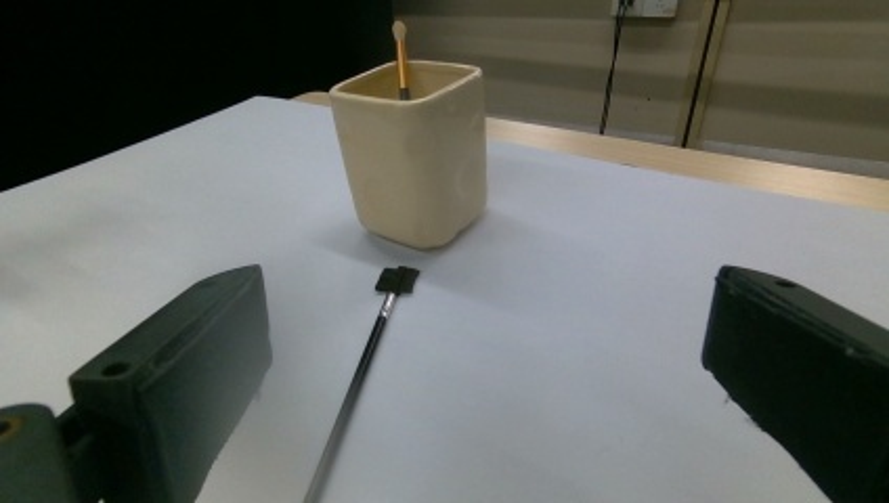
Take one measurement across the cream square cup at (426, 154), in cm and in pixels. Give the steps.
True size ≈ 9.8 cm
Opposite edges: (342, 160), (485, 150)
Size in pixels = √((485 − 342)² + (160 − 150)²) = 143 px
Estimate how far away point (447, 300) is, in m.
0.286
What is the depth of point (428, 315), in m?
0.277
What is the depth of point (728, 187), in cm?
36.0
